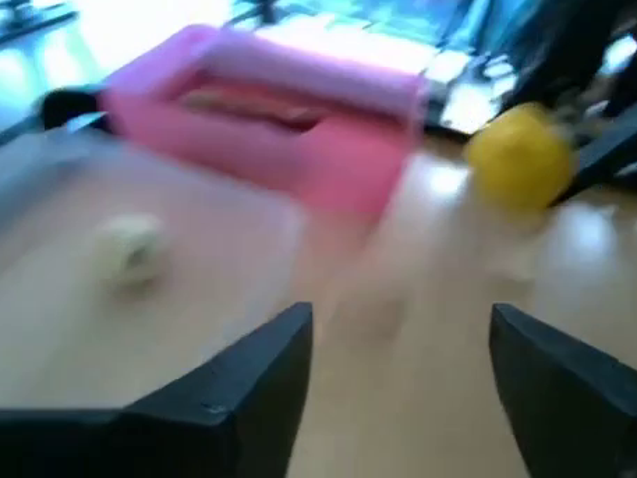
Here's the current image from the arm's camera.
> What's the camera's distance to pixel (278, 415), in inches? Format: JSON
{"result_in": 2.9}
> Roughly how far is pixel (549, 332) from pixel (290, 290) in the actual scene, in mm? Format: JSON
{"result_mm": 250}
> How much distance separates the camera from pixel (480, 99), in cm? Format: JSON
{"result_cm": 52.5}
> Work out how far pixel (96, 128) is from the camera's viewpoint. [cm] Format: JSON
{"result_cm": 42.2}
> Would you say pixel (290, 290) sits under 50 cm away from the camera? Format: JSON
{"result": true}
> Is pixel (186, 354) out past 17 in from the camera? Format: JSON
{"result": false}
